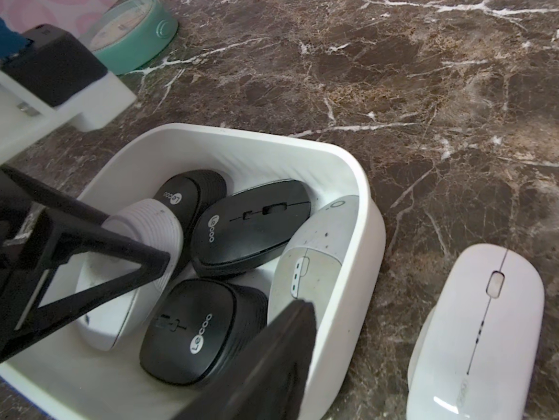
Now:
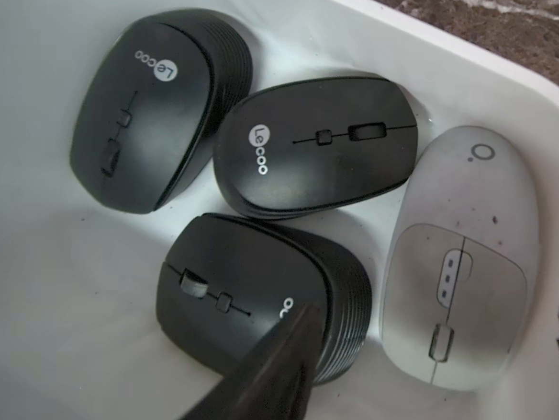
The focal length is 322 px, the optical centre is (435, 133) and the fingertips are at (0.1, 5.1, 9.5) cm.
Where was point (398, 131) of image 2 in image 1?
[294, 206]
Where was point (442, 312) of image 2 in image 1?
[292, 301]
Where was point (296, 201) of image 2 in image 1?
[228, 256]
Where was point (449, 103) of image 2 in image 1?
[328, 184]
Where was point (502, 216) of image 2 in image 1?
[331, 232]
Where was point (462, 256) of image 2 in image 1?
[304, 260]
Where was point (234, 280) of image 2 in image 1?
[182, 310]
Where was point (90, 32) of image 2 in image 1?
[145, 188]
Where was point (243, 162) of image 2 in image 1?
[203, 238]
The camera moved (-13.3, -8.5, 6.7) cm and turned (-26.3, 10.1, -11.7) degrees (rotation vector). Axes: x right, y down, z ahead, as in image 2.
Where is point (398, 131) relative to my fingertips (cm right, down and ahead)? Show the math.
In image 1: (294, 206)
Lens distortion: small
Without the rotation = (294, 206) rotated by (26.3, -10.1, 11.7) degrees = (217, 15)
Disparity in x = 217 - 398 = -181 px
Pixels from centre = 217 - 435 = -218 px
Depth = (focal length * move right - pixels from centre * move ahead) / disparity = (322 * (-13.3) - (-218) * 6.7) / (-181) = (-4282.6 - (-1460.6)) / (-181) = -2822 / (-181) = 15.6 cm
Right of the camera = (x - centre x) * depth / focal length = (398 - 435) * 15.6 / 322 = -1.8 cm
Down from the camera = (y - centre y) * depth / focal length = (131 - 133) * 15.6 / 322 = -0.1 cm
Offset = (right, down, depth) - fingertips = (-1.8, -0.1, 15.6) - (0.1, 5.1, 9.5) = (-1.9, -5.2, 6.1) cm
Would the fingertips close on that exact spot? no
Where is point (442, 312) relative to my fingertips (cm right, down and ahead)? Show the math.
In image 1: (292, 301)
Lens distortion: small
Without the rotation = (292, 301) rotated by (26.3, -10.1, 11.7) degrees = (220, 112)
Disparity in x = 220 - 442 = -222 px
Pixels from centre = 220 - 435 = -215 px
Depth = (focal length * move right - pixels from centre * move ahead) / disparity = (322 * (-13.3) - (-215) * 6.7) / (-222) = (-4282.6 - (-1440.5)) / (-222) = -2842.1 / (-222) = 12.8 cm
Right of the camera: about 0.3 cm
Down from the camera: about 6.6 cm
Offset = (right, down, depth) - fingertips = (0.3, 6.6, 12.8) - (0.1, 5.1, 9.5) = (0.2, 1.5, 3.3) cm
Would the fingertips close on that exact spot? no
